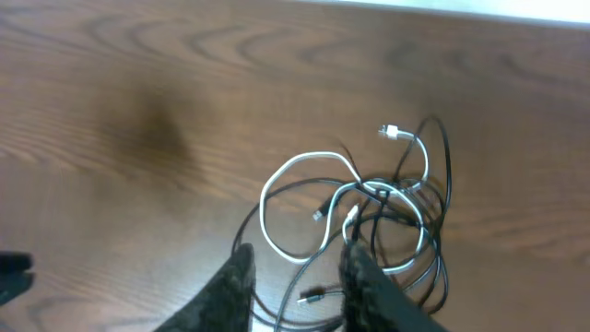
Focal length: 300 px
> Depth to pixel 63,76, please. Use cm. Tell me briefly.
Looks like 52.1 centimetres.
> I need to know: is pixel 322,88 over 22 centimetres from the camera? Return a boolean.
True
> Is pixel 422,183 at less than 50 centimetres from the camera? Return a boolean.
True
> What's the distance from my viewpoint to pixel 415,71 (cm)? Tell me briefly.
Pixel 415,71 sits about 45.4 centimetres away.
